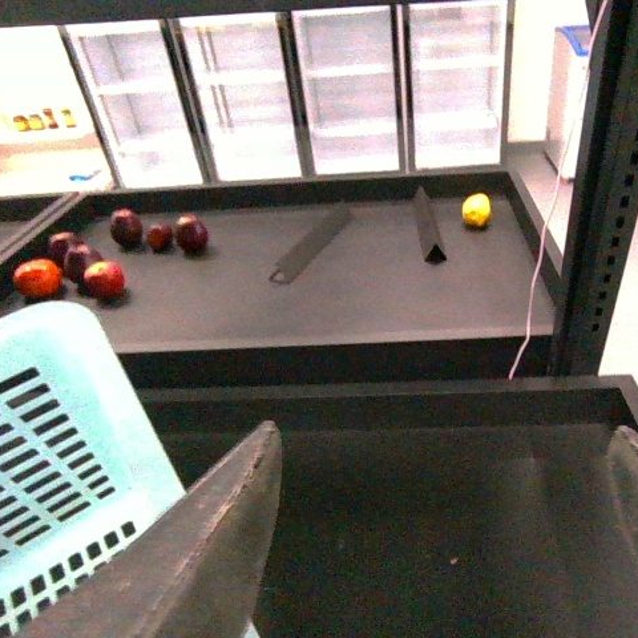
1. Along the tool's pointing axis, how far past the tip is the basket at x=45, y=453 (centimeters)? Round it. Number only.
19
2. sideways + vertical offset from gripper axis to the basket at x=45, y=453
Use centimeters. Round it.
25 to the left / 19 down
